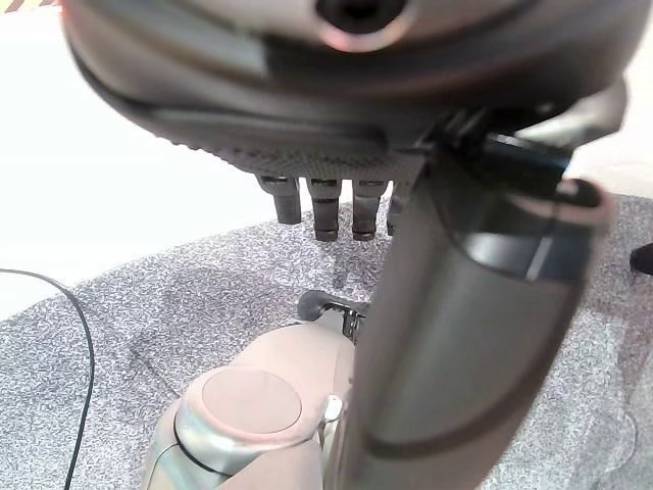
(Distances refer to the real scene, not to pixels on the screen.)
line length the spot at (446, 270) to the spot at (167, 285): 518 millimeters
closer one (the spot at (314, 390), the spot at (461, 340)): the spot at (461, 340)
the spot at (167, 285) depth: 490 millimeters
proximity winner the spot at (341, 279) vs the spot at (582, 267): the spot at (582, 267)
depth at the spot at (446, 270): 67 millimeters
